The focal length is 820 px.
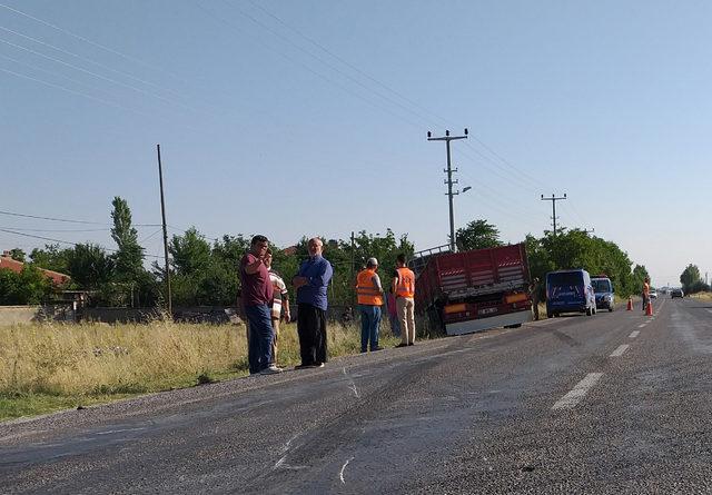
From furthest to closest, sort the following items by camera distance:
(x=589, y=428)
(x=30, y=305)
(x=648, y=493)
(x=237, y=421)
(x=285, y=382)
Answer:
(x=30, y=305) > (x=285, y=382) > (x=237, y=421) > (x=589, y=428) > (x=648, y=493)

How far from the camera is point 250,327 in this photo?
1138 cm

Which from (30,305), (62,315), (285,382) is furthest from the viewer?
(30,305)

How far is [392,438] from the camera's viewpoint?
5.92 meters

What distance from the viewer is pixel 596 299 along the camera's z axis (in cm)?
4353

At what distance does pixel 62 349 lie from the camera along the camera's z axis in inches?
543

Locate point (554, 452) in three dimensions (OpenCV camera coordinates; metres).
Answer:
(1.27, 1.31, 5.26)

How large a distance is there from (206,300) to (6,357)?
182ft

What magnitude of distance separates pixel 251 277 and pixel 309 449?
18.9 ft

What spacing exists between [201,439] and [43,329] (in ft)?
50.5

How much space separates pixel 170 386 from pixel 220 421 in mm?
4038

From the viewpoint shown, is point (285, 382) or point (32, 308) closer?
point (285, 382)

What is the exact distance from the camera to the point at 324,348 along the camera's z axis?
11789 mm

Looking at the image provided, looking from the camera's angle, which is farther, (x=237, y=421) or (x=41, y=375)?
(x=41, y=375)

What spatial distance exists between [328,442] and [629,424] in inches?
88.1

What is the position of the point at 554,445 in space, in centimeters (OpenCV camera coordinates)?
(132, 132, 545)

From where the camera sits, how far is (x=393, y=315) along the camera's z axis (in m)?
20.3

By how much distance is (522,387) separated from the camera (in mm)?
8273

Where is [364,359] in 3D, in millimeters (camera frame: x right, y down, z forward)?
(126, 1692, 12352)

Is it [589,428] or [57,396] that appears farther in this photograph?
[57,396]

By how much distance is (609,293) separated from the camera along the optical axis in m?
44.3

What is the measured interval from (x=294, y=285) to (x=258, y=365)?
1257 mm

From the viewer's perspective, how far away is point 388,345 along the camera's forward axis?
17.5 meters
